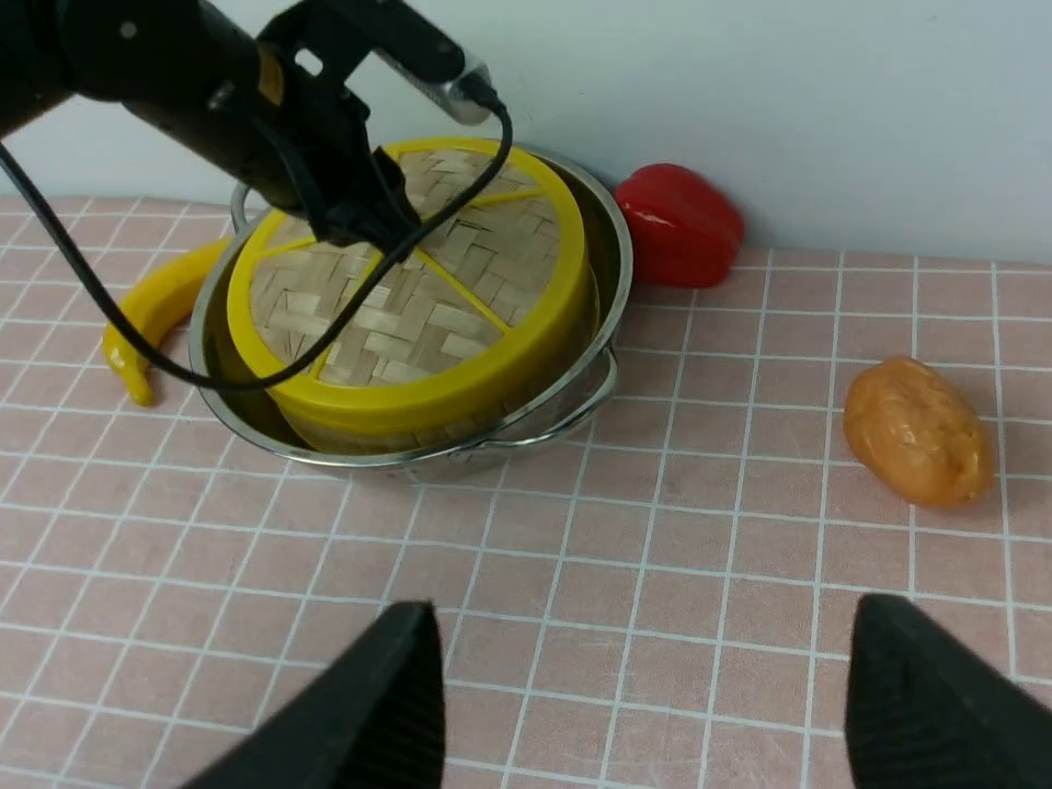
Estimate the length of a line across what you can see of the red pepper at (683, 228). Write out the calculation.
Actual span ~ 8.4 cm
Opposite edges: (667, 164), (698, 287)
Apparent span = sqrt((698 - 667)**2 + (287 - 164)**2) = 127 px
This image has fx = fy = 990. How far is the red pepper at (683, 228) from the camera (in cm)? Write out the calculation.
Distance from the camera = focal length * actual span / apparent span = 990 * 8.4 / 127 = 65.5 cm
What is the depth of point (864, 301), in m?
0.66
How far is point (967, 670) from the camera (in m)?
0.10
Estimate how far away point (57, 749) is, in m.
0.55
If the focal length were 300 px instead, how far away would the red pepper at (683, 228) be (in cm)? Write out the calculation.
Distance from the camera = focal length * actual span / apparent span = 300 * 8.4 / 127 = 19.8 cm
